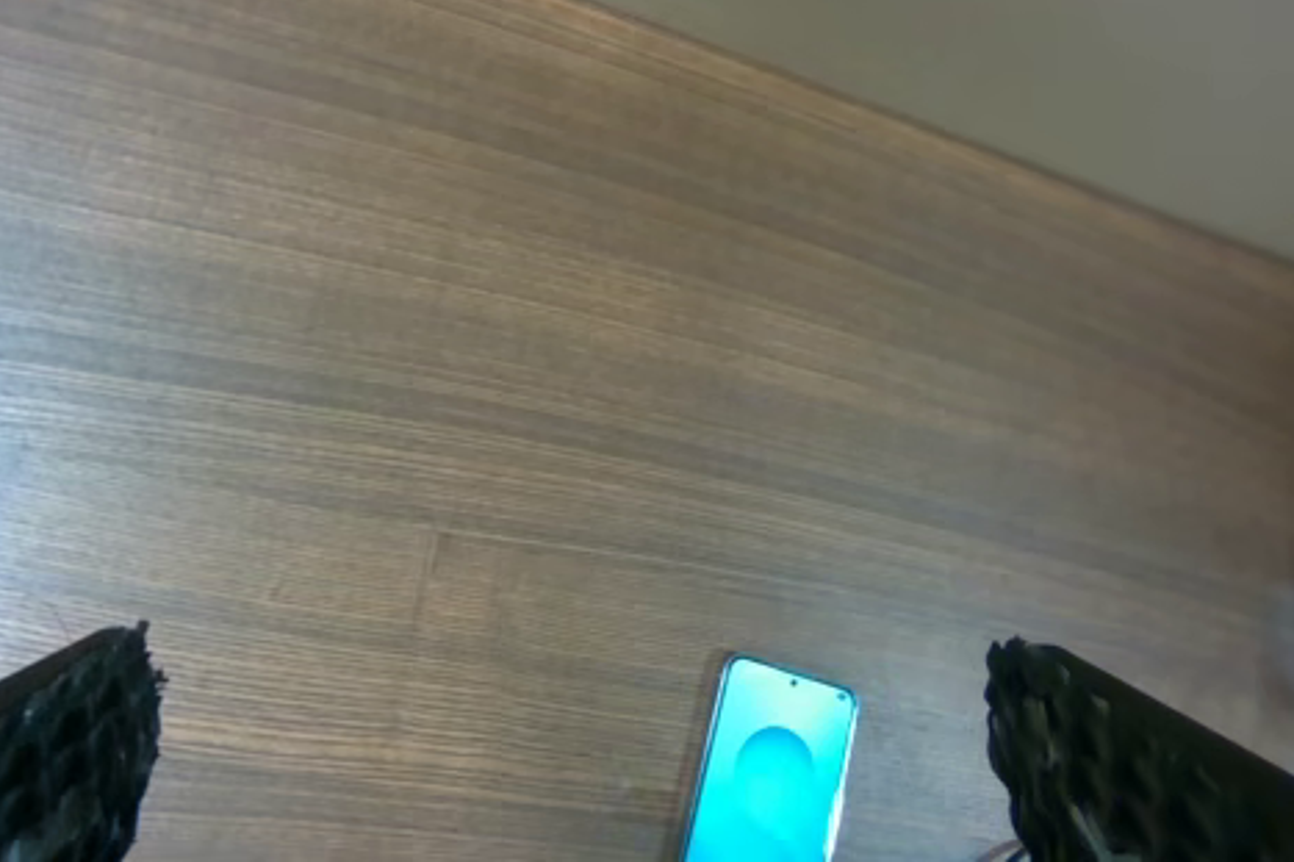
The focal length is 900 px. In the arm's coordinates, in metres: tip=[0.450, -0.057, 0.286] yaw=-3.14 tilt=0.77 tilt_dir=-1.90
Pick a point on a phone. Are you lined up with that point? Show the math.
Phone: pixel (766, 816)
Going straight down, the gripper lands at: (365, 625)
Offset right in the image ≈ 0.181 m
Offset up in the image ≈ -0.082 m
Image right, in the arm's axes = (cos(yaw), sin(yaw)) = (cos(-3.14), sin(-3.14)) = (-1.000, -0.002)
Image up, in the arm's axes = (-sin(yaw), cos(yaw)) = (0.002, -1.000)
Move = offset right × image right + offset up × image up = 0.181 × (-1.000, -0.002) + (-0.082) × (0.002, -1.000) = (-0.181, 0.082) m
Target = tip + move = (0.450, -0.057) + (-0.181, 0.082) = (0.269, 0.025) m
Length of the move = √((-0.181)² + 0.082²) = 0.199 m
Lined up (within 0.02 m)? 0.199 ≥ 0.02, so no
